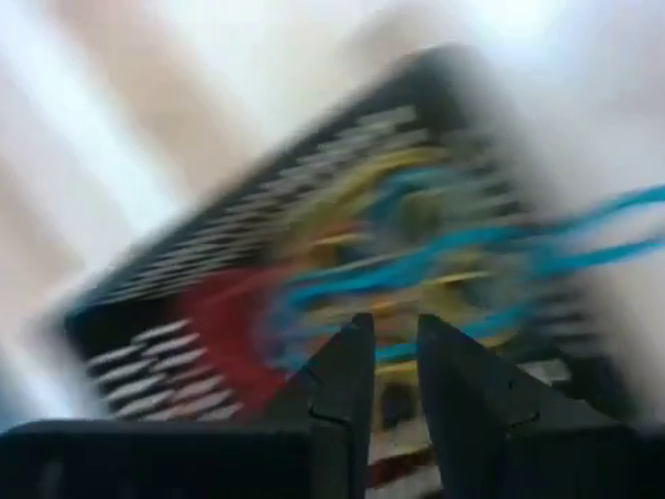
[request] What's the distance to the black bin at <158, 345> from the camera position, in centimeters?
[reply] That's 18.4 cm.
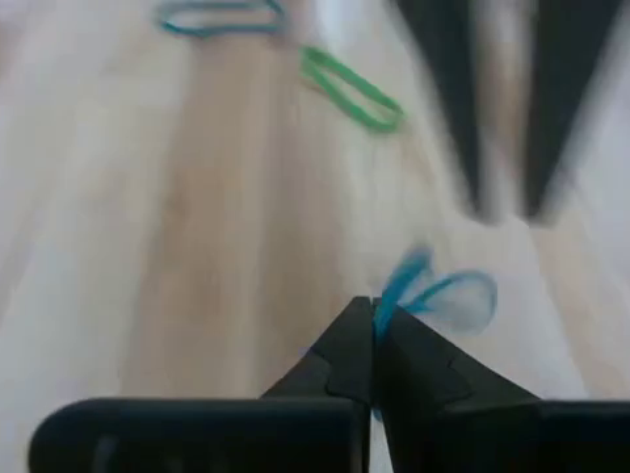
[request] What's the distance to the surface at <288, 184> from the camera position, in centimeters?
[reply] That's 20.4 cm.
